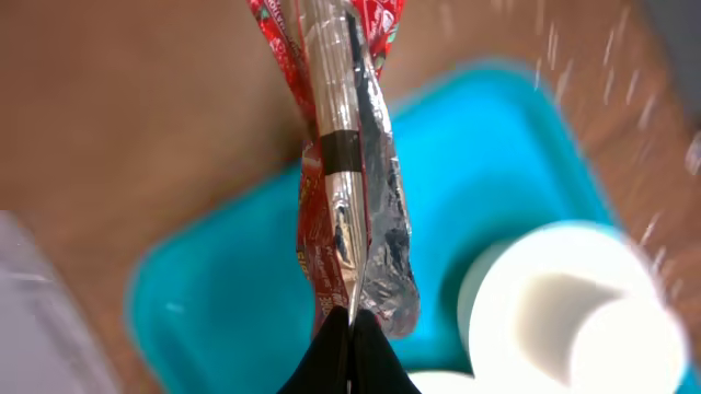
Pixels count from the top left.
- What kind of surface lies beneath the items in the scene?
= A brown surface
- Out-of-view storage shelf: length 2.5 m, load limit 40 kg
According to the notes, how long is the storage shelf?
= The storage shelf is 2.5 m long.
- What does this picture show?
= A shiny red and silver wrapper hangs in front of dark gripper tips, above a blue tray with white round items on a brown surface.
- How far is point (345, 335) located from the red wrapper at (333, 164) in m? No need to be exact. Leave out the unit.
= 0.04
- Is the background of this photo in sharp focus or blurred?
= The background is blurred.
